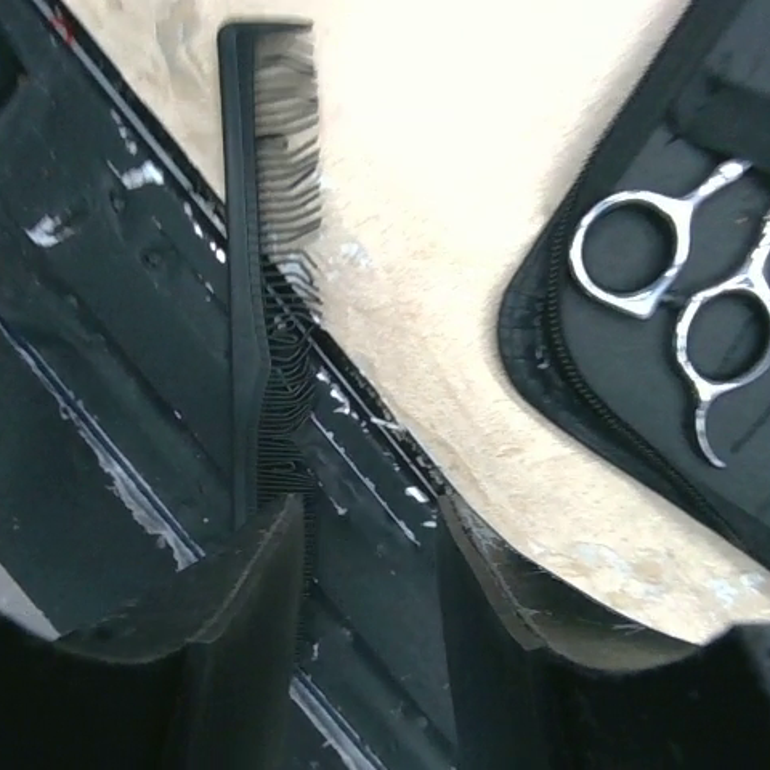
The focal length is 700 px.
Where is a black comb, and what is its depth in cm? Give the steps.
Position in the image: (267, 71)
Edge pixels: (228, 274), (315, 271)
Span in pixels = √((315 − 228)² + (274 − 271)²) = 87 px
True span ≈ 2.3 cm
Distance from the camera = focal length × true span / span in pixels = 700 × 2.3 / 87 = 18.5 cm
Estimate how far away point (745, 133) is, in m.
0.156
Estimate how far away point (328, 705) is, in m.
0.198
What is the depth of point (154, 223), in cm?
18.4
